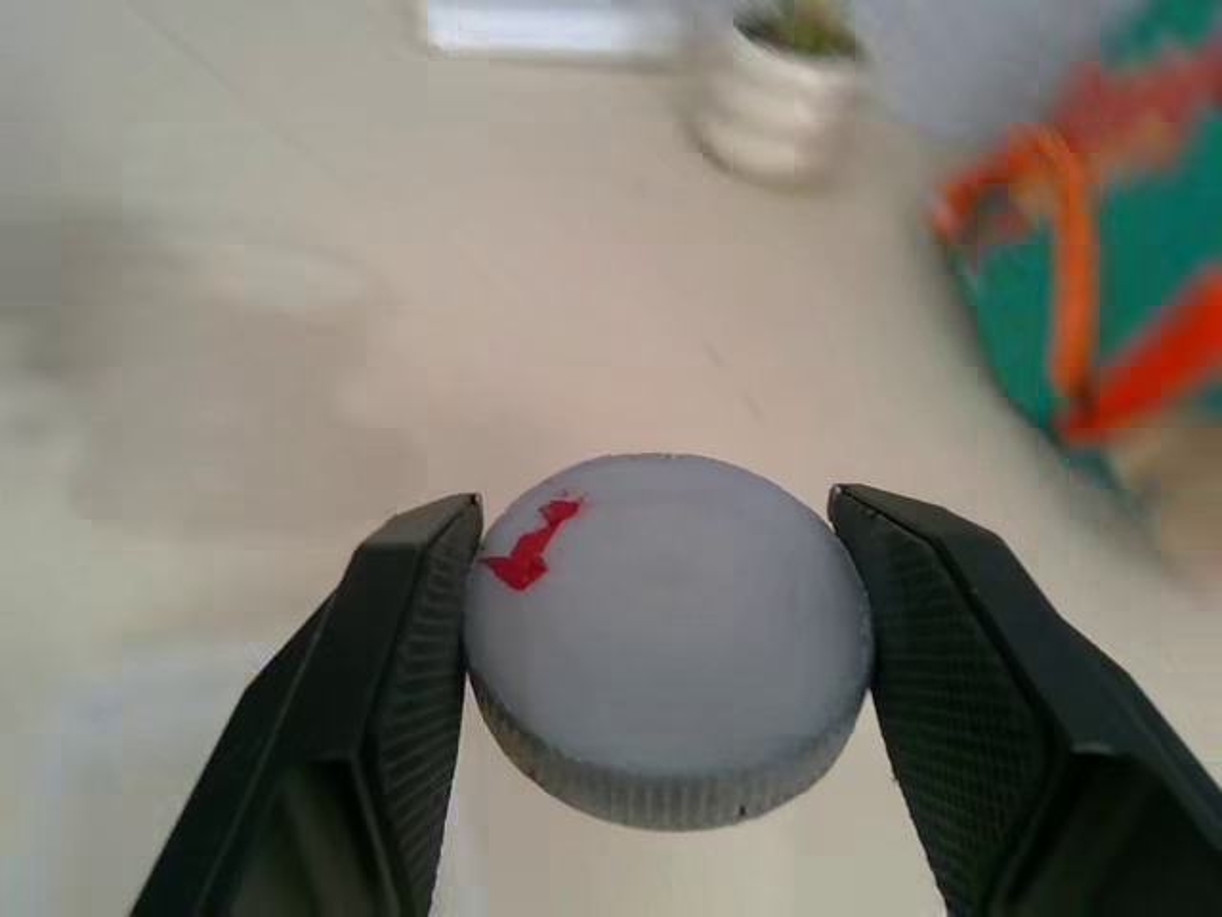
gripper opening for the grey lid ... 0.05 meters
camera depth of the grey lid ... 0.08 meters
